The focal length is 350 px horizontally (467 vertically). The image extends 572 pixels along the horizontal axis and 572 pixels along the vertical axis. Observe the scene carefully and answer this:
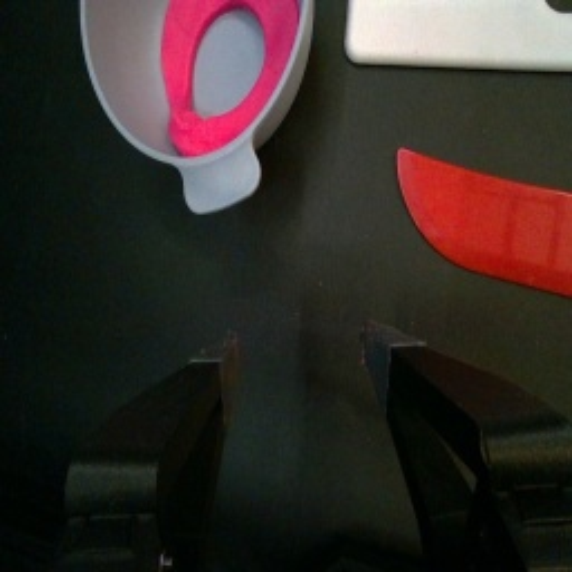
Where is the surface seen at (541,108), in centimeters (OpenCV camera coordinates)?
(13.7, -7.4, 18.6)

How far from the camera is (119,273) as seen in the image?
24.8 cm

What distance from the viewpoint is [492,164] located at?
193mm

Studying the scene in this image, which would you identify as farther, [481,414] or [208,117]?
[208,117]

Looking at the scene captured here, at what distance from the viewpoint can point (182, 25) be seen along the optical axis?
0.22m

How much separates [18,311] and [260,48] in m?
0.24

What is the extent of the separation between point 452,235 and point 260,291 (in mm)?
117

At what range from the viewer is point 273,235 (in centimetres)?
22.2

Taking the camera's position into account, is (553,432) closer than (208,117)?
Yes

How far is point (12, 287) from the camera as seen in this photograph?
269 mm

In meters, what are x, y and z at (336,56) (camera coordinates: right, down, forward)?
(0.029, -0.106, 0.209)

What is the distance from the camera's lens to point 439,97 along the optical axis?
198 mm

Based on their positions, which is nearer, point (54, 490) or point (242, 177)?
point (242, 177)

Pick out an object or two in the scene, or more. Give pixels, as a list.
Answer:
- soft pink dough ring (191, 112)

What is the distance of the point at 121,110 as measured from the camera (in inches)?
7.53

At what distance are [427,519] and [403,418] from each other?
0.03 metres

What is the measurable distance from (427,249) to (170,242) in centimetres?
16.6

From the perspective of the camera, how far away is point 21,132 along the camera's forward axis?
262 millimetres
